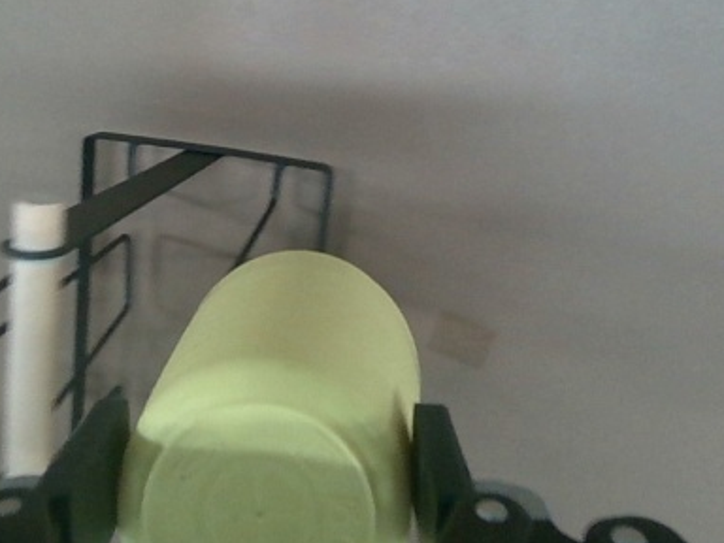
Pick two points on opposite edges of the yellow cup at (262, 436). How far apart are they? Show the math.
True span ~ 5.3 cm
Opposite edges: (132, 436), (411, 436)
Span in the image = 411 - 132 = 279 px
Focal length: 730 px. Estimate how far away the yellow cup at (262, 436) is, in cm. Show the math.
Depth = focal length * true span / span in the image = 730 * 5.3 / 279 = 13.9 cm
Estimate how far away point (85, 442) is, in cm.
13.6
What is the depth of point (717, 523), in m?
0.372
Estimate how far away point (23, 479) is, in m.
0.122
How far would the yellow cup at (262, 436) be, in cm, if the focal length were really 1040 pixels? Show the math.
Depth = focal length * true span / span in the image = 1040 * 5.3 / 279 = 19.8 cm
